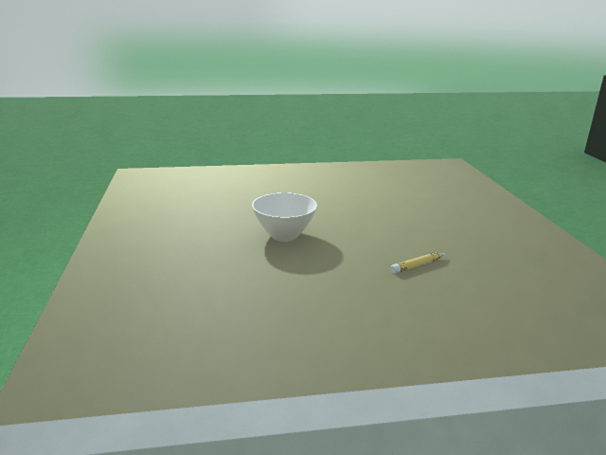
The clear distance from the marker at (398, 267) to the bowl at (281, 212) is 15.0 centimetres.
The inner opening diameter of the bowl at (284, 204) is 10.2 centimetres.
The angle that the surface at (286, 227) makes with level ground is 63°.
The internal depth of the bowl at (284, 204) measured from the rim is 4.9 centimetres.
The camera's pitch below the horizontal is 25°.
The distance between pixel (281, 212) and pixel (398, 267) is 23.6 centimetres.
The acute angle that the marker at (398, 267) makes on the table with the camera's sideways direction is 31°.
